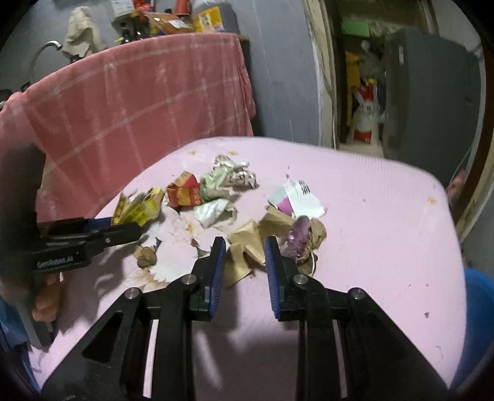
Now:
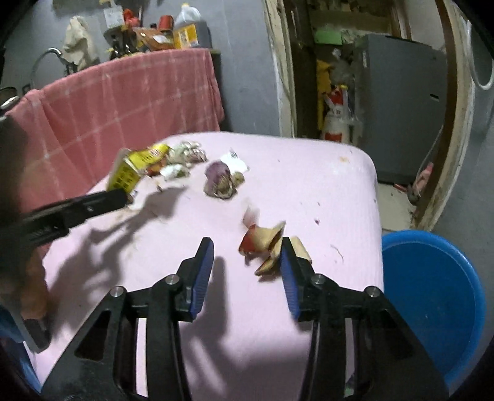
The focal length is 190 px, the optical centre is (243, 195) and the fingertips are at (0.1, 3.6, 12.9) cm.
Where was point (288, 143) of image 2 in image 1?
[362, 166]
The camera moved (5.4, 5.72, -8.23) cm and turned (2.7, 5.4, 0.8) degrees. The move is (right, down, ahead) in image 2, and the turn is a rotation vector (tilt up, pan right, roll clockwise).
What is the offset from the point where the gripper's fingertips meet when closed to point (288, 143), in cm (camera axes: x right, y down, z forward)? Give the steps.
Same point in image 1: (362, 166)
Lens distortion: too large to triangulate
Depth by eye: about 30.3 cm
Right of the camera: about 7.6 cm
Down from the camera: about -8.7 cm
Offset = (right, down, depth) - fingertips = (7.6, -8.7, 30.3) - (0.1, 3.6, 12.9) = (7.5, -12.3, 17.4) cm
Between the fingers? no
